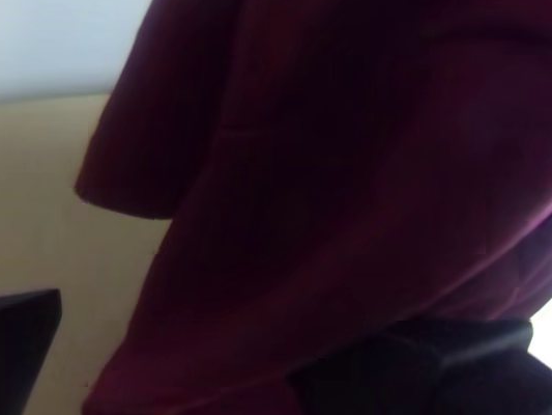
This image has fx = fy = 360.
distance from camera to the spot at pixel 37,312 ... 8cm
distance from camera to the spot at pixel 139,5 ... 41cm
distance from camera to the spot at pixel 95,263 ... 24cm
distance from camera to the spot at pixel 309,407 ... 9cm
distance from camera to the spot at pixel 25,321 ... 7cm
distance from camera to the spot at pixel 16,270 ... 21cm
